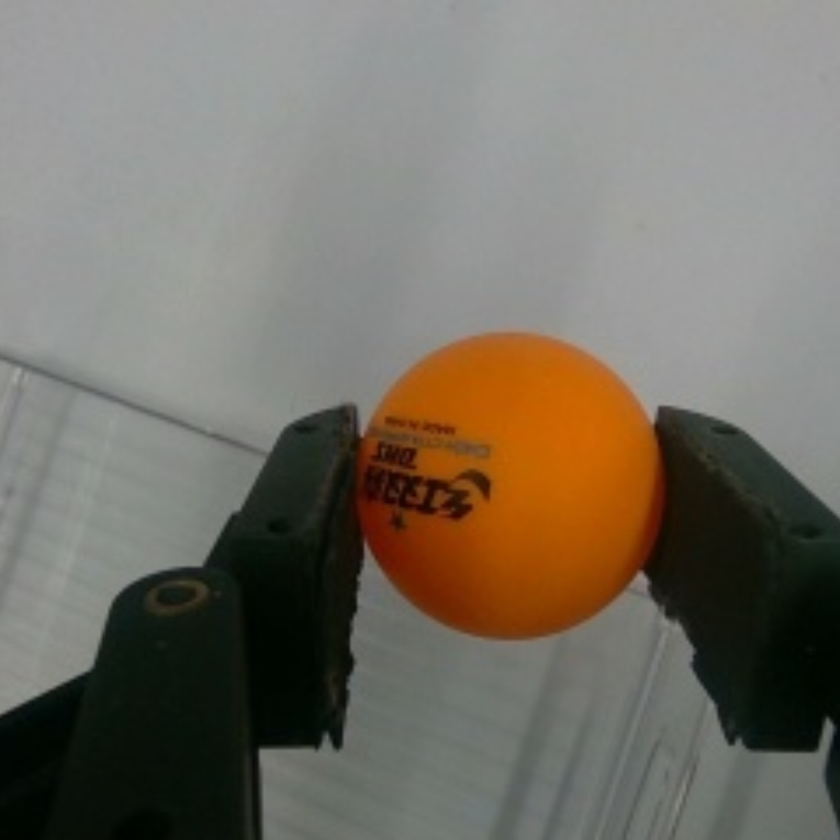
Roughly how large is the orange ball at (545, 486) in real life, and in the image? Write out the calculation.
Physical size: about 3.4 cm
Opposite edges: (358, 486), (663, 486)
Size in pixels = 663 - 358 = 305 px
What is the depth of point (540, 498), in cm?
7.5
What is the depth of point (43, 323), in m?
0.29
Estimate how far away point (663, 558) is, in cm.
9.0
